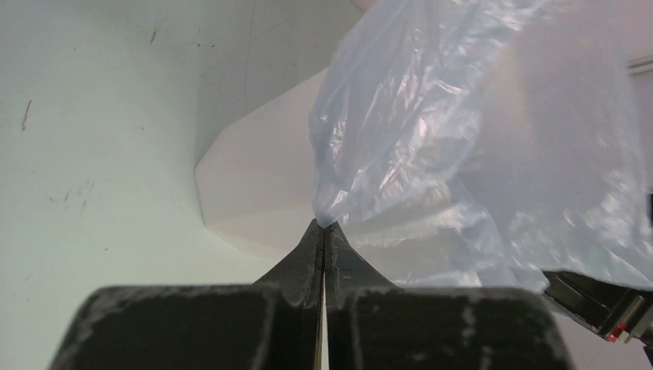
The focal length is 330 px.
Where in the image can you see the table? (100, 154)
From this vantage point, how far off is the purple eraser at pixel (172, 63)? Can't see any purple eraser.
